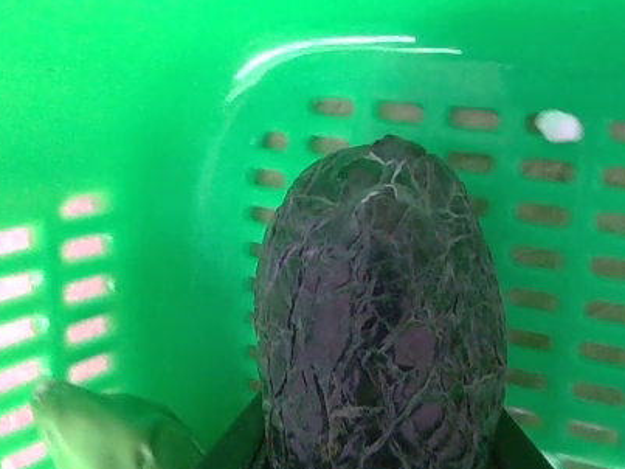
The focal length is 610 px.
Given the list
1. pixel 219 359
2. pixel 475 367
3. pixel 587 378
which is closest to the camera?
pixel 475 367

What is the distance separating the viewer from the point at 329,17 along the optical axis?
9.5 centimetres

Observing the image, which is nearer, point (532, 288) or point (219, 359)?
point (532, 288)

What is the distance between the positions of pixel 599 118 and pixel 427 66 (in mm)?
26

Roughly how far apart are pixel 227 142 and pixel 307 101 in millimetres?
17

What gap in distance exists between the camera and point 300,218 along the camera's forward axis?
0.076 meters

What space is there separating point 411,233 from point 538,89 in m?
0.034

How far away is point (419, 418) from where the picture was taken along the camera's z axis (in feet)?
0.221

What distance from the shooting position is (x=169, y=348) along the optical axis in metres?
0.120

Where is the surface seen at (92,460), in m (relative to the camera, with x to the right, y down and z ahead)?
(-0.033, 0.034, 0.097)

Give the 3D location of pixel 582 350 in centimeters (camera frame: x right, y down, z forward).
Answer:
(4.2, 1.8, 9.1)

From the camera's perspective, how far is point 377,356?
0.220ft

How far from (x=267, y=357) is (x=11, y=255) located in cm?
4.5

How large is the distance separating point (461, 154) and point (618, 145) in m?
0.022

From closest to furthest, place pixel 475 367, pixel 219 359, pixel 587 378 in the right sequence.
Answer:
pixel 475 367, pixel 587 378, pixel 219 359

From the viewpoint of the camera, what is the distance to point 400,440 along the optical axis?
0.067 metres

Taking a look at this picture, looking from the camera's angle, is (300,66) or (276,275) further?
(300,66)

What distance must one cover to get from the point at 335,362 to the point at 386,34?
2.03 inches

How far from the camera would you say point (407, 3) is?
0.089 meters

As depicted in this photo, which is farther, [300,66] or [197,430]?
[197,430]

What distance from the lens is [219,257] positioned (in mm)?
116

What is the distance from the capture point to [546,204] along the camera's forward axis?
8.8cm

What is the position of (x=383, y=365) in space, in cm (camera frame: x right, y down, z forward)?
(0.8, 1.4, 6.7)
